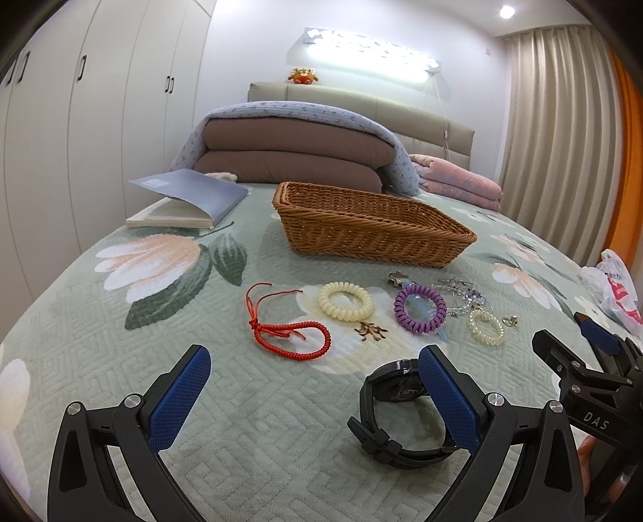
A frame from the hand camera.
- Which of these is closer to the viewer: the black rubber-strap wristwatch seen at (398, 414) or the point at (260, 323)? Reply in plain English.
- the black rubber-strap wristwatch seen at (398, 414)
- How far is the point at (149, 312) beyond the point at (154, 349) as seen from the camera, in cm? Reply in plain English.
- 3.2 centimeters, approximately.
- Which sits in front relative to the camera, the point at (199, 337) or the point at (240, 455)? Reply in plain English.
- The point at (240, 455), I think.
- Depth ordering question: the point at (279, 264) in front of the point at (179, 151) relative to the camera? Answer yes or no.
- Yes
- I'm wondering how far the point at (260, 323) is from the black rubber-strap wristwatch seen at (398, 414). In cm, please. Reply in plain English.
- It comes to 11.9 centimeters.
